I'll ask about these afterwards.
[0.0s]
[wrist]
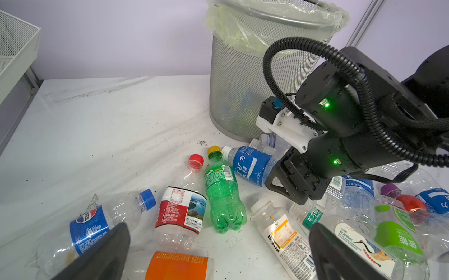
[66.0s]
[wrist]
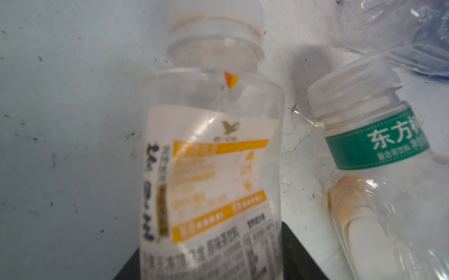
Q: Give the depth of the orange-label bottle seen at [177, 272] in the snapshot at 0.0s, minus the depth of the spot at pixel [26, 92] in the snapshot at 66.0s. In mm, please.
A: 152 mm
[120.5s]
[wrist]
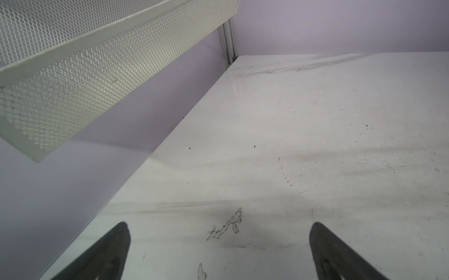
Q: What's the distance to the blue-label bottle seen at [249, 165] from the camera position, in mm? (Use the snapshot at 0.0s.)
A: 361 mm
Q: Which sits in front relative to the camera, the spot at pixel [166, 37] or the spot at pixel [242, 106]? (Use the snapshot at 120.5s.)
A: The spot at pixel [166, 37]
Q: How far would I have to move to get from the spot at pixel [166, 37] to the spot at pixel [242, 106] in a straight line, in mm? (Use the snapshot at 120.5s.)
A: 200 mm
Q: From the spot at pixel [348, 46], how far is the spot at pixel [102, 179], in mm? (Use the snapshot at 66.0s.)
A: 173 mm
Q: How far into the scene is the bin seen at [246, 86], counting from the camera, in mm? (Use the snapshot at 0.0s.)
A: 363 mm
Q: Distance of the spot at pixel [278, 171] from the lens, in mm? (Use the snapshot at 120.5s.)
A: 233 mm
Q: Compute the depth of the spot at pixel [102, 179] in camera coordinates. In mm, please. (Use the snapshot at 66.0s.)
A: 95 mm
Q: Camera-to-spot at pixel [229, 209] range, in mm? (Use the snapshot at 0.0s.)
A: 304 mm
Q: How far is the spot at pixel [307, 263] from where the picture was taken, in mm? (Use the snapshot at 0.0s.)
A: 271 mm
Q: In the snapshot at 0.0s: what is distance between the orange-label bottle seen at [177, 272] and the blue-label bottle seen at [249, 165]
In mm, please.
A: 201 mm
